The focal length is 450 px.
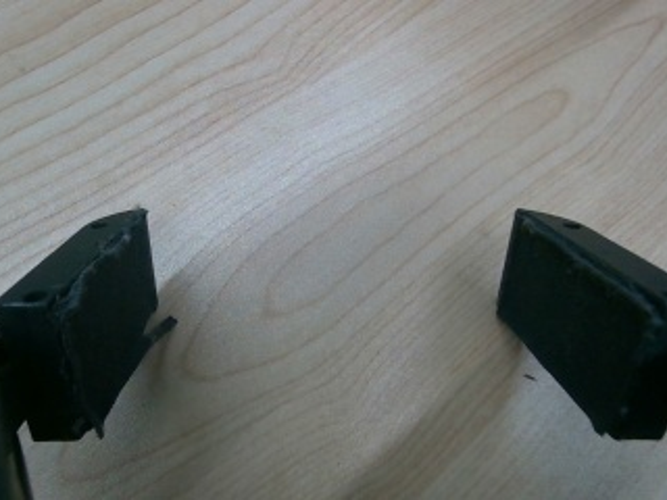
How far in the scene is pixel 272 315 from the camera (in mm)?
99

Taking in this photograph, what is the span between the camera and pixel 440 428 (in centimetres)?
9.3

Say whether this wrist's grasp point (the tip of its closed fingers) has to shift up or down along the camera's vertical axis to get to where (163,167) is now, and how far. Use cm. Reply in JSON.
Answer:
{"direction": "up", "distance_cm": 2.3}

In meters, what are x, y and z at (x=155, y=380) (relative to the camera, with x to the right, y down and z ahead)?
(-0.037, 0.027, 0.091)

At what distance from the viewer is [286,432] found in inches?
3.53

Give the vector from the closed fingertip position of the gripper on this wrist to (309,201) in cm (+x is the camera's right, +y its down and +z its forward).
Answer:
(-0.7, -1.4, 0.0)

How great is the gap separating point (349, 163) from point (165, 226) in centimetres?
4.9

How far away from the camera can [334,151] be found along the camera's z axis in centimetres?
11.9

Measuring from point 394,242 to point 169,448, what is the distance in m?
0.066

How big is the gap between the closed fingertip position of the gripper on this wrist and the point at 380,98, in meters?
0.048

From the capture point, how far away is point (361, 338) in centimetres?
9.9

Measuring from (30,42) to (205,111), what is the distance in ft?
0.200

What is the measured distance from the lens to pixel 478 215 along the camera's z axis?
114 mm

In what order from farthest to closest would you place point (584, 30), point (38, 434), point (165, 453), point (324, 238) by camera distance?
point (584, 30) > point (324, 238) > point (165, 453) > point (38, 434)

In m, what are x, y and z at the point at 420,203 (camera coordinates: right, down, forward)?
(0.021, -0.012, 0.114)

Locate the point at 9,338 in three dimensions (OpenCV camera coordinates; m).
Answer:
(-0.044, 0.012, 0.058)

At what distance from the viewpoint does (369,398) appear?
0.308 ft

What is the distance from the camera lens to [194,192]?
110mm

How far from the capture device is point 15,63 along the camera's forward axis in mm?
124

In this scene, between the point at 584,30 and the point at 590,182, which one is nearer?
the point at 590,182

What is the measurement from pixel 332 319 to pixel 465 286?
0.032m

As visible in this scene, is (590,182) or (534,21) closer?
(590,182)

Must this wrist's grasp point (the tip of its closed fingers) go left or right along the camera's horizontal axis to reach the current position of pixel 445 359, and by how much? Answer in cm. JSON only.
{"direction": "right", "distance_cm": 2.3}

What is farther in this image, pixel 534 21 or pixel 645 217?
pixel 534 21

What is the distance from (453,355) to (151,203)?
0.258 ft

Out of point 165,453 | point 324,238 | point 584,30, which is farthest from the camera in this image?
point 584,30

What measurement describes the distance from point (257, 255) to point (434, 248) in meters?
0.042
